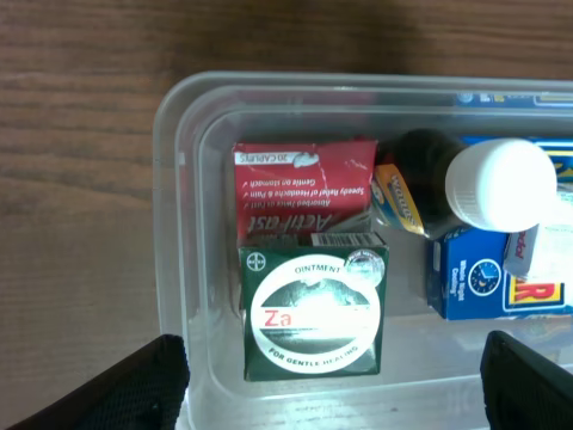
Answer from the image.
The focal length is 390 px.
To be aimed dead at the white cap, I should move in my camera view up.
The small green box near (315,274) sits 2.7 inches from the gripper's fingertips.
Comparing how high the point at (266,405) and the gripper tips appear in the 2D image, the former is lower.
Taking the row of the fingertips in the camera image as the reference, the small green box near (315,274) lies above it.
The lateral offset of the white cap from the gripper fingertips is 2.2 inches right.
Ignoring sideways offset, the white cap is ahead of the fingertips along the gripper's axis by 1.7 inches.
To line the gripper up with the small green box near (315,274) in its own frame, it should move 0.1 inches left and 0.9 inches down.
